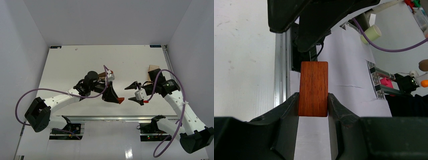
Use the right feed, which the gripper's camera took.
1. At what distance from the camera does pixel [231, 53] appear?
312 millimetres.
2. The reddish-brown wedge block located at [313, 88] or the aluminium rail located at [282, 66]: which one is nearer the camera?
The reddish-brown wedge block.
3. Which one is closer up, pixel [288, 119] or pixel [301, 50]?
Pixel [288, 119].
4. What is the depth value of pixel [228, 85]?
282 millimetres.
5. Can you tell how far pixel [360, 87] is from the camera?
626 millimetres.
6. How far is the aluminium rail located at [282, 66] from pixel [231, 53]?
131 millimetres.
